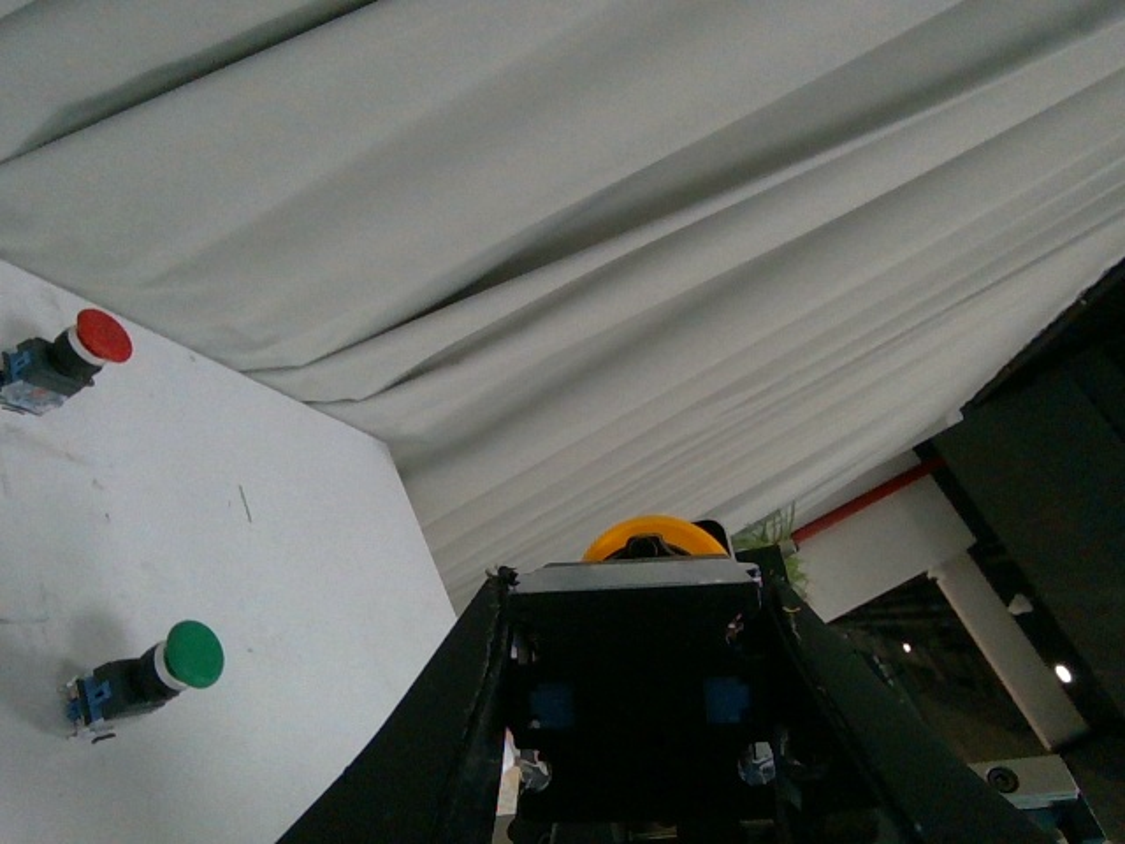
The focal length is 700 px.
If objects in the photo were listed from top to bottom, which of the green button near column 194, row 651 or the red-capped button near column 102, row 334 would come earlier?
the red-capped button
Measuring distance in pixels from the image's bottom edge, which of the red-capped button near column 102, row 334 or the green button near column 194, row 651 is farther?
the red-capped button
